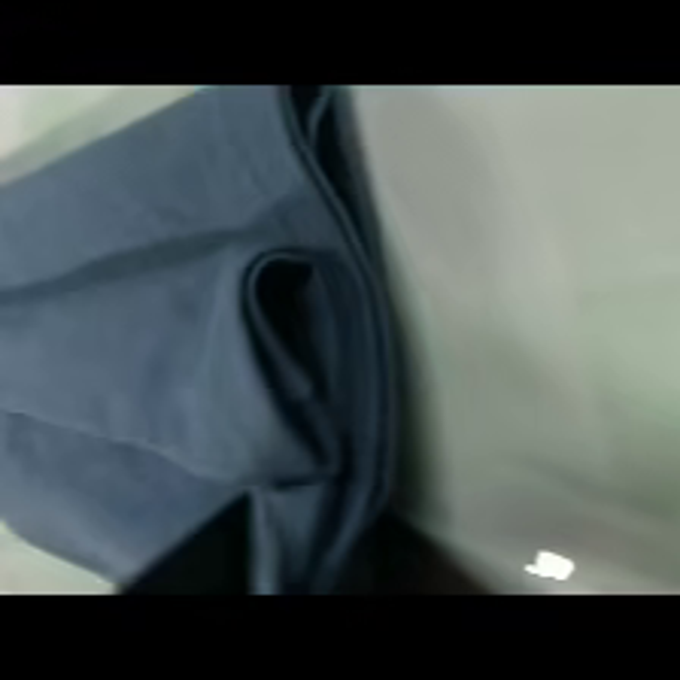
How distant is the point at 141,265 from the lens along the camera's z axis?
0.667 feet

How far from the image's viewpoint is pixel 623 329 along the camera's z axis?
0.372ft

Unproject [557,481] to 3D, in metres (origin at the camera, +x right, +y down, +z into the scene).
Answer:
(0.051, 0.020, 0.136)

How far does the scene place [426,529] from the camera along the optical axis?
168 millimetres

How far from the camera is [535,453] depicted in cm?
13.7

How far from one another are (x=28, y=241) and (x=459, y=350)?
0.16m

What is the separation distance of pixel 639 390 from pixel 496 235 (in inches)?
1.39

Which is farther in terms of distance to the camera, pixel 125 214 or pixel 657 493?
pixel 125 214

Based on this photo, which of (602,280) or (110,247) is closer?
(602,280)

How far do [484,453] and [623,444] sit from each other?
0.097 ft

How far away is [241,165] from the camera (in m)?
0.17

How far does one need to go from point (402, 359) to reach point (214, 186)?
66 mm

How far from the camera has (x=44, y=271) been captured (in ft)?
0.77

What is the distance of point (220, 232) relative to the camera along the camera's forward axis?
179 millimetres

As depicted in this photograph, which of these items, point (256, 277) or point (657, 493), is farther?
point (256, 277)

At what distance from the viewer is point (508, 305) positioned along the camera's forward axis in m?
0.13

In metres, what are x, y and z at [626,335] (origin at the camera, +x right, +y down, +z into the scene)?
(0.054, -0.007, 0.114)

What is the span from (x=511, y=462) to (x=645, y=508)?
0.084ft

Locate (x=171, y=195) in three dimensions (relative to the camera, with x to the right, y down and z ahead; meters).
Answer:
(-0.033, -0.049, 0.186)

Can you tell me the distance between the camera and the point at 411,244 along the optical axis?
0.13 metres

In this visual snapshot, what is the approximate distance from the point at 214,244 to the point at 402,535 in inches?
3.43
